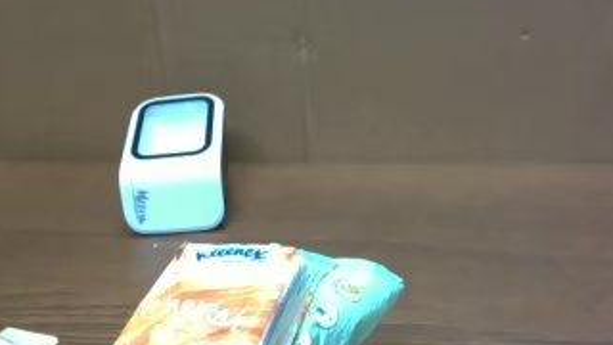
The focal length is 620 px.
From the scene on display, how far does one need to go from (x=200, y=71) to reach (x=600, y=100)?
36.6 cm

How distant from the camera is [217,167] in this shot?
1.699ft

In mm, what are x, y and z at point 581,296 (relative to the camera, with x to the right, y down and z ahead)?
(170, 79, 425)

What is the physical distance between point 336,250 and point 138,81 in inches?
12.31

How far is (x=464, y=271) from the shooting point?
0.459 meters

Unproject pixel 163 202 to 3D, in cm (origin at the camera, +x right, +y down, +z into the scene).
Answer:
(-12.2, 2.5, 51.7)

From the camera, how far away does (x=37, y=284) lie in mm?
470

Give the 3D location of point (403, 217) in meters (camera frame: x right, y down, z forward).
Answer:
(0.077, 0.038, 0.536)

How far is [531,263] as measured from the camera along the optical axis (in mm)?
462

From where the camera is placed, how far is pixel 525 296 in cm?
42.7

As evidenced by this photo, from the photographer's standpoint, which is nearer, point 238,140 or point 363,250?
point 363,250

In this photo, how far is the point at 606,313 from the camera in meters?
0.408

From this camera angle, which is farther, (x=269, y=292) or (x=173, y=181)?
(x=173, y=181)

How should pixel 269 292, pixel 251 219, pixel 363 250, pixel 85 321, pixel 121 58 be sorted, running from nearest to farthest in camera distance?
1. pixel 269 292
2. pixel 85 321
3. pixel 363 250
4. pixel 251 219
5. pixel 121 58

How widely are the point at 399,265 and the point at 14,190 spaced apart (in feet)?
1.424

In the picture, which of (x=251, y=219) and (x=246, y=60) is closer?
(x=251, y=219)

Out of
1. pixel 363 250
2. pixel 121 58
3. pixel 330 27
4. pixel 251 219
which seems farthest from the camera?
pixel 121 58

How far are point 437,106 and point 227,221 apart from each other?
0.226 m

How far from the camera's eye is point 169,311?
216 millimetres

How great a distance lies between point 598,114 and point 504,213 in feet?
0.442

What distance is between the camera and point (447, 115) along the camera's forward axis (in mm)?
614

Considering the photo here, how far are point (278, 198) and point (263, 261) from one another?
1.163 ft

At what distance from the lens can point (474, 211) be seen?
539 millimetres
